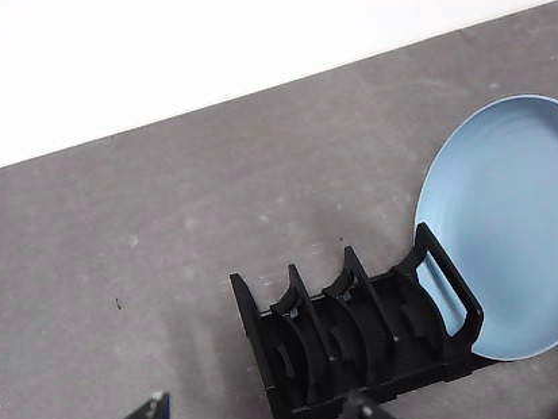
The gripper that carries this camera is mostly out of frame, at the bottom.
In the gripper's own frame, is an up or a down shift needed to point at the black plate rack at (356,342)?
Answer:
down
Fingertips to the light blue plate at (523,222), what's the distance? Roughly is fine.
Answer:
about 0.42 meters
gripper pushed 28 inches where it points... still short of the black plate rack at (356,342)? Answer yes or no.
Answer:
no
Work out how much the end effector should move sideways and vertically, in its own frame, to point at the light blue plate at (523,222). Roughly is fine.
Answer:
right by 0.21 meters; down by 0.05 meters
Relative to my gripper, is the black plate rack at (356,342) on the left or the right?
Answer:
right
